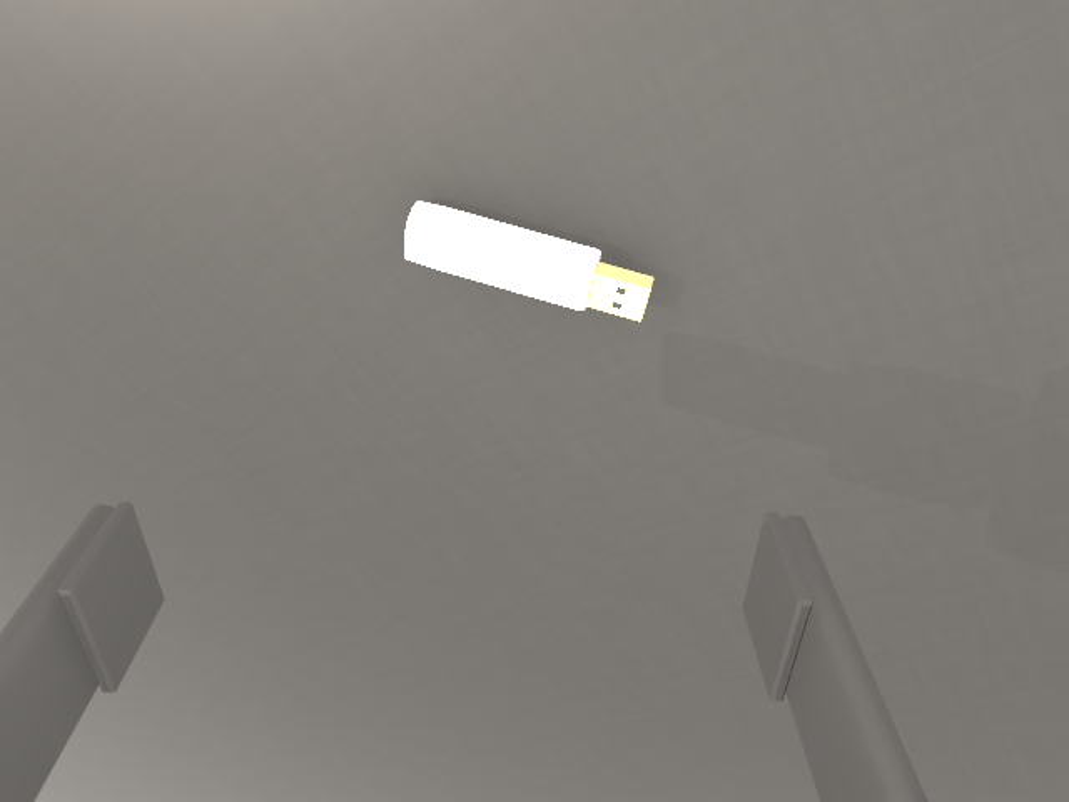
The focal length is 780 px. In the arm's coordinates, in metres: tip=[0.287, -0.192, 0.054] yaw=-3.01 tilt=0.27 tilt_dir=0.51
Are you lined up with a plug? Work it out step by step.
Plug: at (521, 261)
Where the gripper would land: (562, 303)
Gap right in the image ≈ -0.009 m
Gap up in the image ≈ 0.008 m
Image right, in the arm's axes = (cos(yaw), sin(yaw)) = (cos(-3.01), sin(-3.01)) = (-0.991, -0.131)
Image up, in the arm's axes = (-sin(yaw), cos(yaw)) = (0.131, -0.991)
Move = gap right · image right + gap up · image up = -0.009 · (-0.991, -0.131) + 0.008 · (0.131, -0.991) = (0.010, -0.007) m
Goal = tip + move = (0.287, -0.192) + (0.010, -0.007) = (0.297, -0.199) m
Length of the move = √(0.010² + (-0.007)²) = 0.012 m
Lined up (within 0.02 m)? 0.012 < 0.02, so yes
